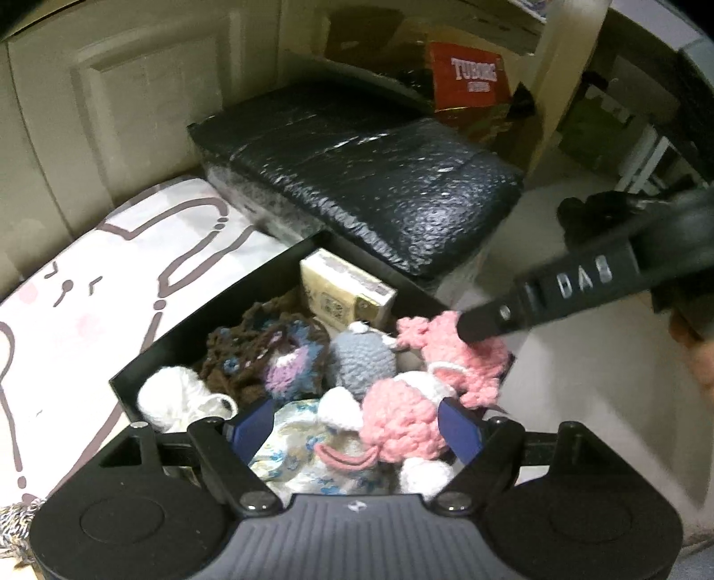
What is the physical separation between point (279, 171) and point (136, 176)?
0.23 m

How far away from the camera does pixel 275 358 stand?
0.682 ft

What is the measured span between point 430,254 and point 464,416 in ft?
0.54

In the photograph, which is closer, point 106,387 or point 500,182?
point 106,387

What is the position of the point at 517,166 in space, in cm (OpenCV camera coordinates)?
(43.1, -43.0, 74.5)

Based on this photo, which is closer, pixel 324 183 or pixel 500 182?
pixel 324 183

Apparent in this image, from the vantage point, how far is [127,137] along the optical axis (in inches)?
11.23

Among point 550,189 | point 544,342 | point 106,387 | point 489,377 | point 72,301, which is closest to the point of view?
point 489,377

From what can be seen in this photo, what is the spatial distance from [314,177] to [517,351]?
0.43m

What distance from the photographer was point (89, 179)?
0.28m

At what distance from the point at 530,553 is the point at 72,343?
36.3 cm

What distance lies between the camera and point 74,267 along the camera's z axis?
0.918ft

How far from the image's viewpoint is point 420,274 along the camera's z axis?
0.803 feet

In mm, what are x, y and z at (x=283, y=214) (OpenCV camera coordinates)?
(-69, -105, 296)

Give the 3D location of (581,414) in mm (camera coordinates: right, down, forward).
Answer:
(394, 154, 475)

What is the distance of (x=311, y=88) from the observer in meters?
0.39

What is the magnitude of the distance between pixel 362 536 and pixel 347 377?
15.5 centimetres

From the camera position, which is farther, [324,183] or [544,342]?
[544,342]

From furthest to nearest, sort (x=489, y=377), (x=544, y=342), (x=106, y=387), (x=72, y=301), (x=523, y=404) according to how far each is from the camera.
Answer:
(x=544, y=342)
(x=523, y=404)
(x=72, y=301)
(x=106, y=387)
(x=489, y=377)

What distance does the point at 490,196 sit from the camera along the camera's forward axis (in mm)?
303

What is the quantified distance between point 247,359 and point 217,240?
18.8 cm

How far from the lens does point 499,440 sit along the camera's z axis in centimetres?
8.6

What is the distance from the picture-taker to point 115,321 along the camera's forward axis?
0.842ft
